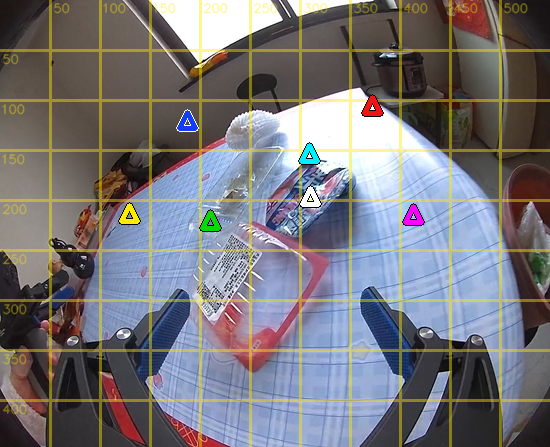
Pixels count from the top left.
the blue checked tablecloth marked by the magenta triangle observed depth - 18.1 cm.
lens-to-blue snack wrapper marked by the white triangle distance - 24.9 cm.
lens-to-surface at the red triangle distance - 32.8 cm.
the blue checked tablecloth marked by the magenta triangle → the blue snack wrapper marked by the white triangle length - 12.1 cm.
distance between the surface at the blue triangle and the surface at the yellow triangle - 85.7 cm.
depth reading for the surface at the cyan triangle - 33.5 cm.
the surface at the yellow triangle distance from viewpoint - 67.5 cm.
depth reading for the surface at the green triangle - 35.4 cm.
